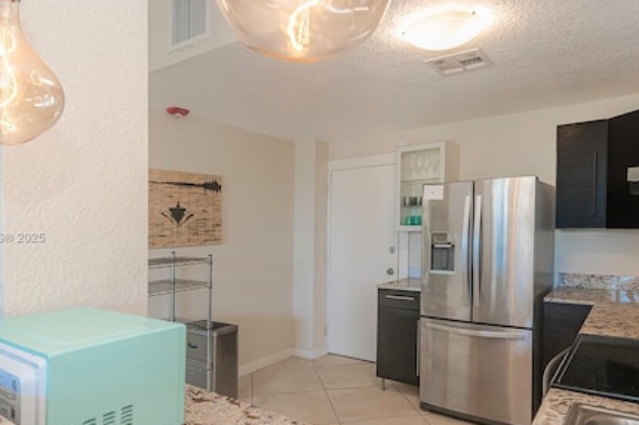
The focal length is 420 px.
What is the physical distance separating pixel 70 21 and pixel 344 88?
187 centimetres

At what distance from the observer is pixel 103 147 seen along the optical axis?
1.25 meters

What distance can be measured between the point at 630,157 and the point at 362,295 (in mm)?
2527

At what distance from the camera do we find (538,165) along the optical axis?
3339 mm

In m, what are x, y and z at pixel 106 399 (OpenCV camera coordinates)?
(-0.39, 0.34, 0.75)

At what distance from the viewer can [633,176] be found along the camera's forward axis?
1343 millimetres

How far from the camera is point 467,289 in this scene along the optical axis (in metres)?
2.87

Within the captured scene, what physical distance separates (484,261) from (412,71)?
1.33 metres

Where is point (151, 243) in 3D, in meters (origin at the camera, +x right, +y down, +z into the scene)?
(-1.23, 0.24, 3.12)

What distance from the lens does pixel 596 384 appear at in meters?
1.18

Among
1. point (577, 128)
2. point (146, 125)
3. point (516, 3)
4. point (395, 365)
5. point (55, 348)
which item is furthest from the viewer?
point (395, 365)

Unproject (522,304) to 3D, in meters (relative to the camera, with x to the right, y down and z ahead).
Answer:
(1.32, 0.60, 2.68)

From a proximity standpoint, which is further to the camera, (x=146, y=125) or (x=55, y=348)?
(x=146, y=125)

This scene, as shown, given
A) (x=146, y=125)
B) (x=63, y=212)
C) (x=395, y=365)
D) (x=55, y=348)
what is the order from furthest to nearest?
1. (x=395, y=365)
2. (x=146, y=125)
3. (x=63, y=212)
4. (x=55, y=348)

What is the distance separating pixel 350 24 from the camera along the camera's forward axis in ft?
2.11

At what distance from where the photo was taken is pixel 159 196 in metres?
3.19

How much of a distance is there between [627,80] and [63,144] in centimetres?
312

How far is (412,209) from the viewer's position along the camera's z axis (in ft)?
12.4

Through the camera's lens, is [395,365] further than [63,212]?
Yes

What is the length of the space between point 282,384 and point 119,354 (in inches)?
121

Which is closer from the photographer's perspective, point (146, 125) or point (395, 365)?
point (146, 125)

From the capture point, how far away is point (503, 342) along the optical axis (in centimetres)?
272

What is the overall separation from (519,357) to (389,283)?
118cm
